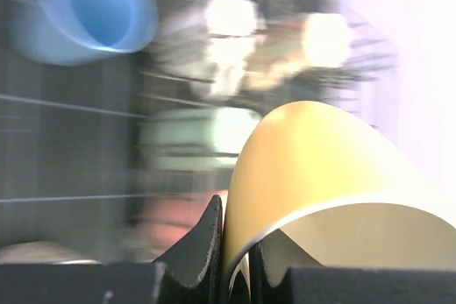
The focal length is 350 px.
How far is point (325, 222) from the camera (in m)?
0.152
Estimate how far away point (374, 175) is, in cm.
10.1
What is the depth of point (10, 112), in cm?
36.2
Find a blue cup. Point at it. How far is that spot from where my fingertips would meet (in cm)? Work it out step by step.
Where the fingertips would meet: pixel (235, 205), depth ≈ 14.9 cm
Blue cup: pixel (90, 11), depth ≈ 35.5 cm
Ahead = object depth − fingertip depth = 35.5 − 14.9 = 20.6 cm
Right of the fingertips ≈ -15.5 cm
Down from the fingertips ≈ -17.6 cm
Distance = √(ahead² + right² + down²) = √(20.6² + (-15.5)² + (-17.6)²) = 31.2 cm
